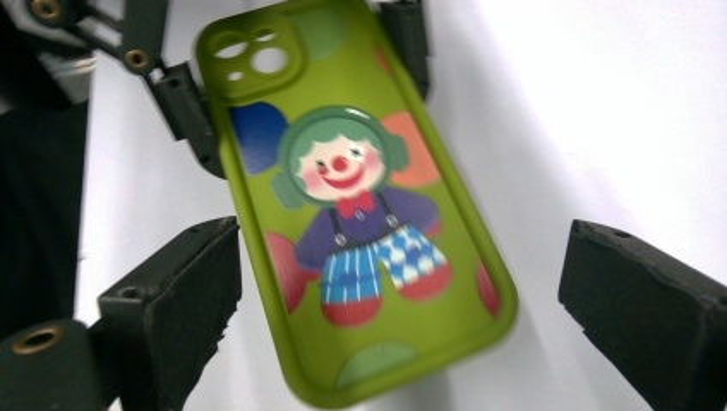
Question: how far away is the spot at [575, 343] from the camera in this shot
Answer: About 16.0 centimetres

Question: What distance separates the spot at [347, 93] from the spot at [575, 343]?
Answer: About 14.3 centimetres

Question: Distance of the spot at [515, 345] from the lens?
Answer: About 16.0 centimetres

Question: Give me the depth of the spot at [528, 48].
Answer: About 22.1 centimetres

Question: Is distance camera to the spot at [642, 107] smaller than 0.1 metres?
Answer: No

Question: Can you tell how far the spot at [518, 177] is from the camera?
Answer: About 19.0 centimetres

